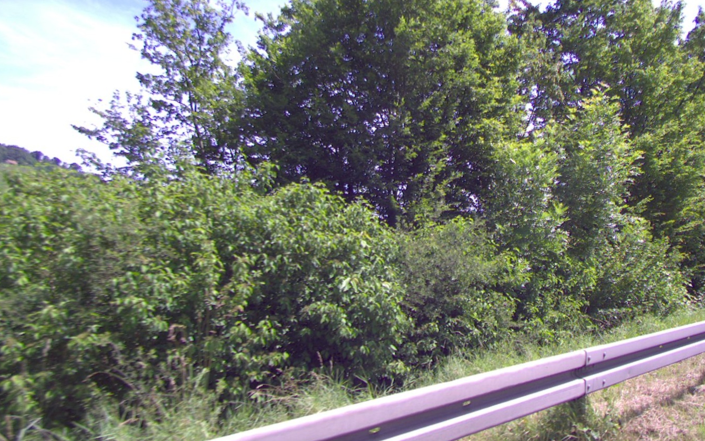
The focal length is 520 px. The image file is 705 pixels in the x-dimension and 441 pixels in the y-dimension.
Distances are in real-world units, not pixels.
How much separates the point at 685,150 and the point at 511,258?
8.66 meters

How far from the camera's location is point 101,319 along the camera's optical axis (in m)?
4.13

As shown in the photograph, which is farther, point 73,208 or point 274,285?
point 274,285

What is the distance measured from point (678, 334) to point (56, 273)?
8801mm

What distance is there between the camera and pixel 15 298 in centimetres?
397

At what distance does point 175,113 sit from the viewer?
1024 cm

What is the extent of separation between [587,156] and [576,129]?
779 millimetres

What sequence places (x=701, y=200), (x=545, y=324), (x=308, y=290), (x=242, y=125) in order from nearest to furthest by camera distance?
(x=308, y=290), (x=545, y=324), (x=242, y=125), (x=701, y=200)

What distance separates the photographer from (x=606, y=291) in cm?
905

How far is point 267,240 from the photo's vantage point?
519cm

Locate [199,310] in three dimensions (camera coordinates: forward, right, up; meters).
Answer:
(4.69, -1.34, -0.77)

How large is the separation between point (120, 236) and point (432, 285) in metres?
4.11

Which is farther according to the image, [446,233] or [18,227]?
[446,233]

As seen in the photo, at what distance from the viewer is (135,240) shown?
4.54 metres

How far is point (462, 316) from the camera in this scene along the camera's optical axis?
24.1ft

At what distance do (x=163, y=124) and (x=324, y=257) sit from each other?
18.5ft

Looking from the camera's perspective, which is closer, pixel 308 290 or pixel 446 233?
pixel 308 290

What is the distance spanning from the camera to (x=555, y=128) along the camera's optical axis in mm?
10117

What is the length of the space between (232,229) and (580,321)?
6.04 metres

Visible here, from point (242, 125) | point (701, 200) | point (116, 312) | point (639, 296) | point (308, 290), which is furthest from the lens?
point (701, 200)

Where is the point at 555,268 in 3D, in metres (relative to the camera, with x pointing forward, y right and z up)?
(8.98, 3.59, -0.82)

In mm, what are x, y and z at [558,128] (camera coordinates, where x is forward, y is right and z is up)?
(10293, 4134, 1768)

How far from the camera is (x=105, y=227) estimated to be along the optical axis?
4.33 meters
